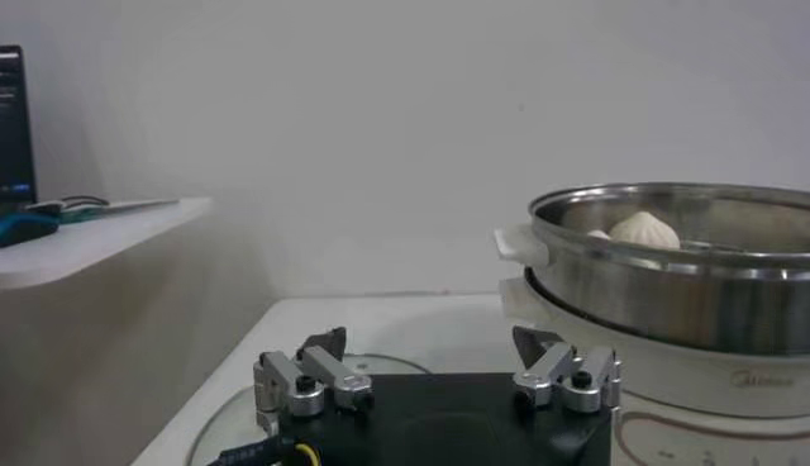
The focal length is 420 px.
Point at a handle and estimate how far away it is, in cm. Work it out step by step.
Location: (522, 250)
Endpoints: (496, 245), (546, 245)
Size in the image = 546 − 496 = 50 px
Physical size ≈ 4.7 cm
Depth = focal length × physical size / size in the image = 420 × 4.7 / 50 = 39.5 cm
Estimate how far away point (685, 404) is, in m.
0.309
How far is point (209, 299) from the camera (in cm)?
80.9
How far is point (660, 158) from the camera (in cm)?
68.1
